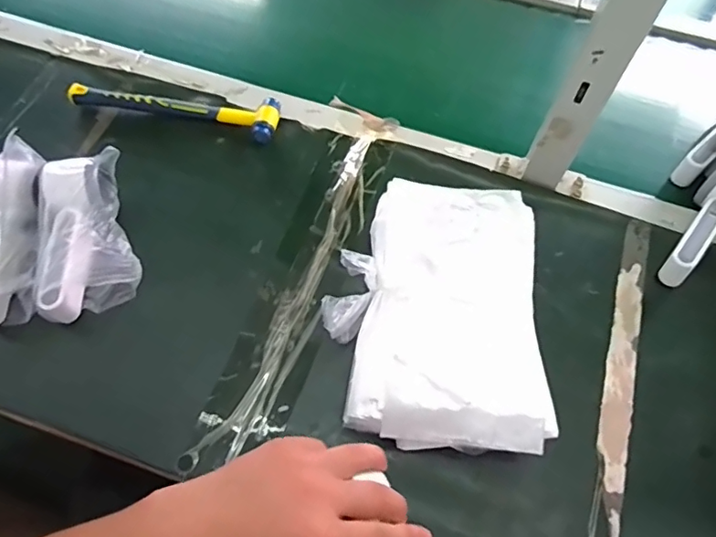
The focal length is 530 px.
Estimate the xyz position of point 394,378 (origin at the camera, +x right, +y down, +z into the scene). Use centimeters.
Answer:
(3.1, 9.4, 45.1)

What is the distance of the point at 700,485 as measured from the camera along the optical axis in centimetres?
45.9

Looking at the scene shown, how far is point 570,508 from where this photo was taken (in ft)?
1.475

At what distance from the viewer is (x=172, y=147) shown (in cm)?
61.3

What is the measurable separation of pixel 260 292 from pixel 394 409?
187 mm

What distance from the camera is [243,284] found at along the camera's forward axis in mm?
538

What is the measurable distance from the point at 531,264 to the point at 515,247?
0.071ft

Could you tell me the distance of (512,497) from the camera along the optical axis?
44.8 centimetres

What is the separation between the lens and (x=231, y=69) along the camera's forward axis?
810 millimetres

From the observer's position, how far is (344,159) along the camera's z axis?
613 mm

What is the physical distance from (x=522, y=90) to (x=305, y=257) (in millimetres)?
372

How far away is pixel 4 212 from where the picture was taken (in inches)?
19.95

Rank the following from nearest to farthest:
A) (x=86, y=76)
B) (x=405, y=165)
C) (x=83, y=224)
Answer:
(x=83, y=224)
(x=405, y=165)
(x=86, y=76)

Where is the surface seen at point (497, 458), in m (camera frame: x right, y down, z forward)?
(0.121, 0.165, 0.460)

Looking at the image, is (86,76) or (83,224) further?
(86,76)

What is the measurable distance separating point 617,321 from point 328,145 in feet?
1.205

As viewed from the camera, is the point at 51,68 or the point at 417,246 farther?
the point at 51,68

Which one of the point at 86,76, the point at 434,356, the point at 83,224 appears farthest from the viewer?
the point at 86,76

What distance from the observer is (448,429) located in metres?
0.432

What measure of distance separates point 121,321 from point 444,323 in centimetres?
30.9

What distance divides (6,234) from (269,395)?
0.296 m

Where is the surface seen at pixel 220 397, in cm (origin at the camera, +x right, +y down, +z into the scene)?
(-12.6, 11.8, 48.4)
